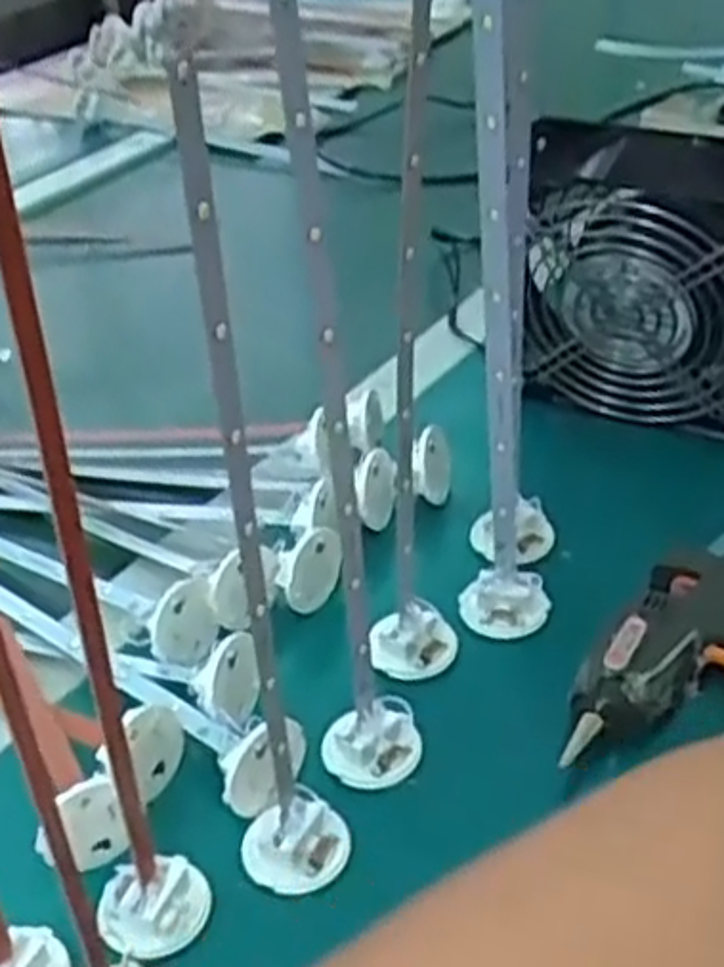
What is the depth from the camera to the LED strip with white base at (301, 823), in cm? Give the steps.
Opposite edges: (186, 52), (270, 889)
Real size parallel to the image plane ≈ 25.0 cm
Size in pixels = √((270 − 186)² + (889 − 52)²) = 841 px
Focal length ≈ 1200 px
Depth = focal length × real size ÷ size in pixels = 1200 × 25.0 ÷ 841 = 35.7 cm
